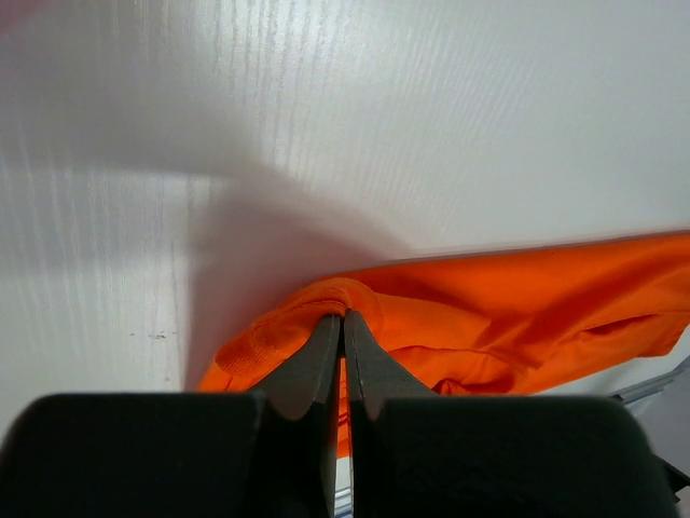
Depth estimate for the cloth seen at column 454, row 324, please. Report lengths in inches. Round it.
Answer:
10 inches
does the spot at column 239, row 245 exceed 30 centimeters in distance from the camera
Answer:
no
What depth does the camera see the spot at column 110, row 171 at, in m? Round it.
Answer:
0.14 meters
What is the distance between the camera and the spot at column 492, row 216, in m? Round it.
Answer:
0.23 meters
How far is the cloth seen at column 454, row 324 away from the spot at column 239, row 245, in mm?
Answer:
143 millimeters
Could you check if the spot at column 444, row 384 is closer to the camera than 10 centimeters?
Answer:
no
